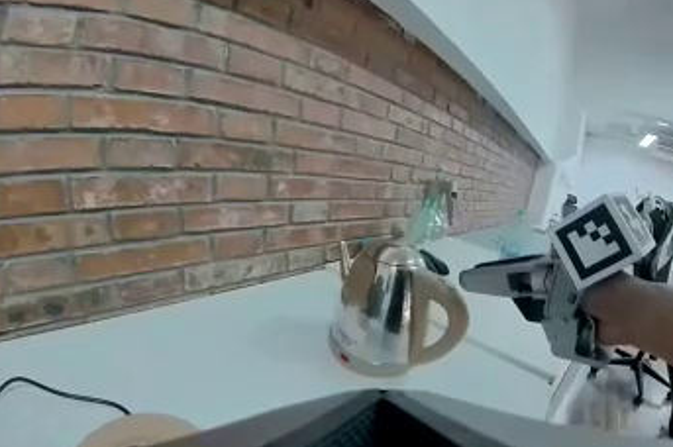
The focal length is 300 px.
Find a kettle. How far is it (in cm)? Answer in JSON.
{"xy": [379, 330], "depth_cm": 42.7}
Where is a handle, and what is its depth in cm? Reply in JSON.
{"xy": [426, 289], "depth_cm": 41.5}
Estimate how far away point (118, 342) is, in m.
0.36
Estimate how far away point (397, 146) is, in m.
0.91
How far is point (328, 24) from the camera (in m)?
0.58
